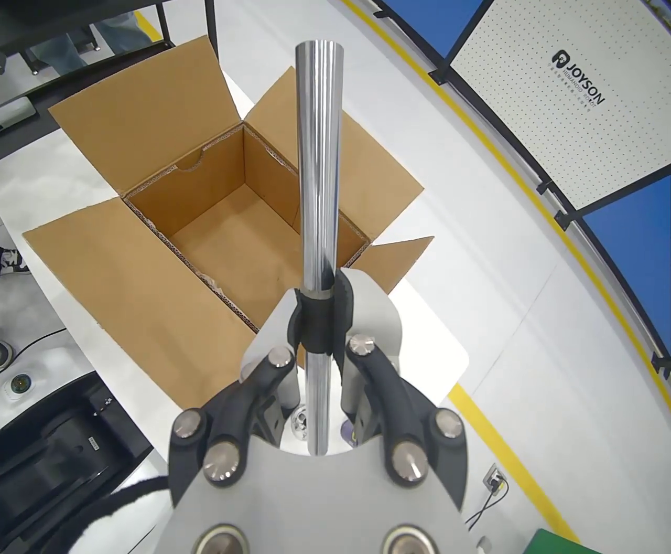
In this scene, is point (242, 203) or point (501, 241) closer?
point (242, 203)

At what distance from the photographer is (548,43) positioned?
1351 mm

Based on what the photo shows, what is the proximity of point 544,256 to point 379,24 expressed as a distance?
2.307 metres

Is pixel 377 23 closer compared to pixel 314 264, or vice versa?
pixel 314 264

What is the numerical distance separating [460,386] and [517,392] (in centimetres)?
40.0

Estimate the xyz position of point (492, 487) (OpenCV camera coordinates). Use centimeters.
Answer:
(80.6, 98.7, 119.0)

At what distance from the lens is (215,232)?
52.5 centimetres

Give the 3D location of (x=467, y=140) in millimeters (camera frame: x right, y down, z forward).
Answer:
(1074, -1092, 1847)

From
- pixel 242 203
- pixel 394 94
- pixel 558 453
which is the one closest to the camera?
pixel 242 203

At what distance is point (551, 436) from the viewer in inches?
53.82

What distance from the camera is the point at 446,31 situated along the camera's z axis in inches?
67.33

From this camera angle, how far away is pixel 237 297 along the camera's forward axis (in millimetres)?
503

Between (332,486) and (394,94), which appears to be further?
(394,94)

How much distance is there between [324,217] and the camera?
4.15 inches

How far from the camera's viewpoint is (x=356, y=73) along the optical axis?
1.725 m

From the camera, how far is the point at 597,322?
1707mm

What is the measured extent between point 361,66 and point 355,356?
2348mm

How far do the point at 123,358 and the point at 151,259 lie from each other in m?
0.232

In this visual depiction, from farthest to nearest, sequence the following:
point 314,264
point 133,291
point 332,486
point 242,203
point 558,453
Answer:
point 558,453 → point 242,203 → point 133,291 → point 314,264 → point 332,486

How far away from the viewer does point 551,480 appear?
4.239ft

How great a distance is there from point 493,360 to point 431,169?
48.67 inches

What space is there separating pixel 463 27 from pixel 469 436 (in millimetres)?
2649

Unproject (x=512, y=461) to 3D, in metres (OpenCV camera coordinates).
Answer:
(0.956, 0.910, 1.259)
